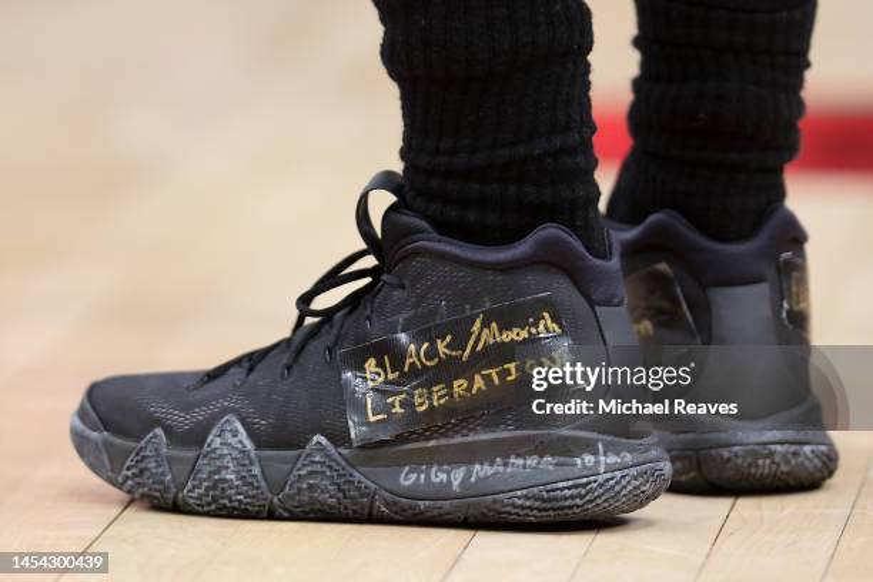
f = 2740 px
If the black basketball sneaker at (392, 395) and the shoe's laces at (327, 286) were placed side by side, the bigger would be the black basketball sneaker.
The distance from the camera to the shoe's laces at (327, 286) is 146 cm.
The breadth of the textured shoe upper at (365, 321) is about 11 cm.
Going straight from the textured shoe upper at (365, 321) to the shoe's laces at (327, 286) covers 5 cm.
